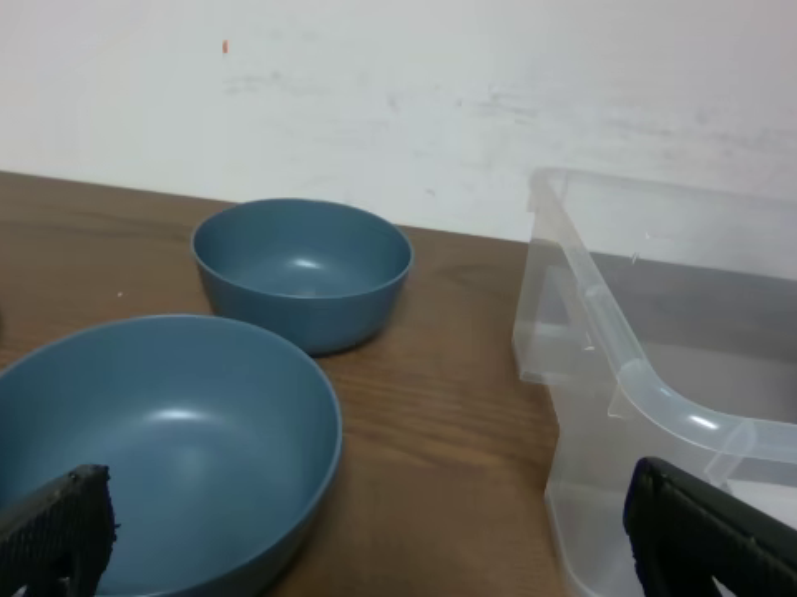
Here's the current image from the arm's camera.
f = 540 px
Prompt: Range to the container located at (699, 291)?
Response: Roughly 42 cm

